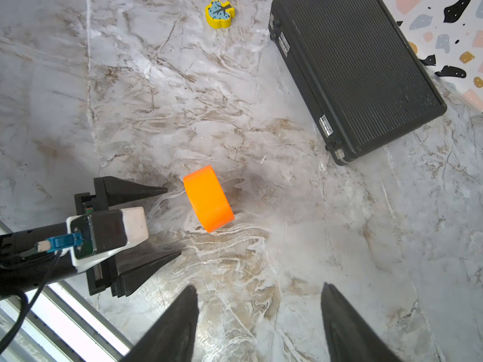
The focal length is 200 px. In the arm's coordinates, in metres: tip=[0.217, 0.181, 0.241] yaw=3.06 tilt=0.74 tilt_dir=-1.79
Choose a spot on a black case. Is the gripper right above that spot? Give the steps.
Black case: pixel (369, 93)
Spot straight below the gripper: (243, 257)
Error right in the image ≈ 0.197 m
Error up in the image ≈ 0.244 m
Image right, in the arm's axes = (cos(yaw), sin(yaw)) = (cos(3.06), sin(3.06)) = (-0.997, 0.082)
Image up, in the arm's axes = (-sin(yaw), cos(yaw)) = (-0.082, -0.997)
Move = error right × image right + error up × image up = 0.197 × (-0.997, 0.082) + 0.244 × (-0.082, -0.997) = (-0.216, -0.227) m
Goal = tip + move = (0.217, 0.181) + (-0.216, -0.227) = (0.001, -0.046) m
Distance to move = √((-0.216)² + (-0.227)²) = 0.313 m
Lined up (within 0.02 m)? 0.313 ≥ 0.02, so no
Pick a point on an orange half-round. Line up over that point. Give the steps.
Orange half-round: pixel (208, 200)
Spot straight below the gripper: (243, 257)
Error right in the image ≈ -0.042 m
Error up in the image ≈ 0.059 m
Image right, in the arm's axes = (cos(yaw), sin(yaw)) = (cos(3.06), sin(3.06)) = (-0.997, 0.082)
Image up, in the arm's axes = (-sin(yaw), cos(yaw)) = (-0.082, -0.997)
Move = error right × image right + error up × image up = -0.042 × (-0.997, 0.082) + 0.059 × (-0.082, -0.997) = (0.037, -0.062) m
Goal = tip + move = (0.217, 0.181) + (0.037, -0.062) = (0.254, 0.119) m
Distance to move = √(0.037² + (-0.062)²) = 0.072 m
Lined up already (within 0.02 m)? 0.072 ≥ 0.02, so no
